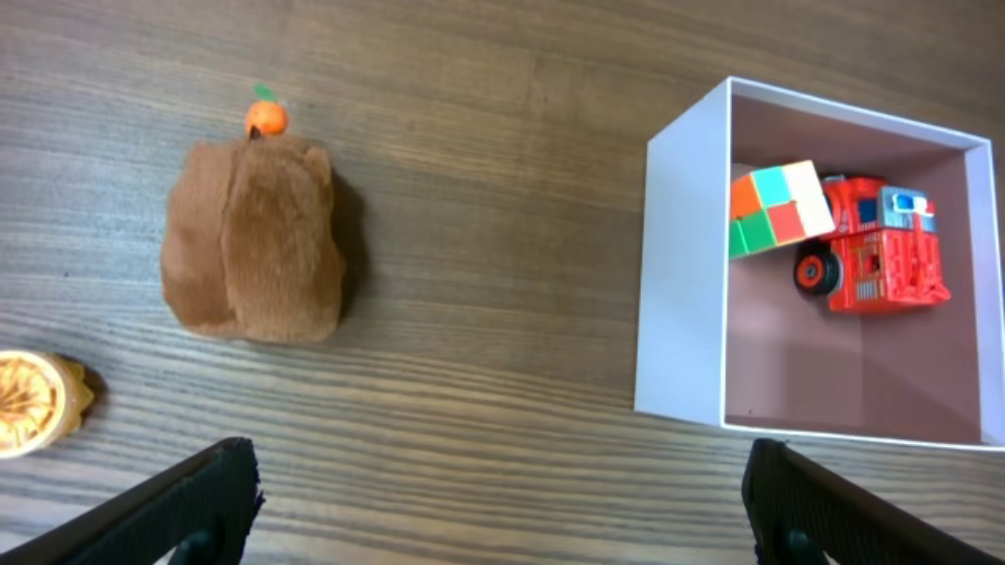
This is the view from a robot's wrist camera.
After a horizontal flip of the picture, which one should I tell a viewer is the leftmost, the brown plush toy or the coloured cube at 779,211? the coloured cube
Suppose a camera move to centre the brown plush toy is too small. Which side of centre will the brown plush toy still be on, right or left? left
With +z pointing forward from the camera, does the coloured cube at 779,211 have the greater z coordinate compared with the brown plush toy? yes
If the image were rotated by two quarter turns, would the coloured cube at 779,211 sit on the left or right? left
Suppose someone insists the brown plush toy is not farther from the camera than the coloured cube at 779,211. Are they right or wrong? right
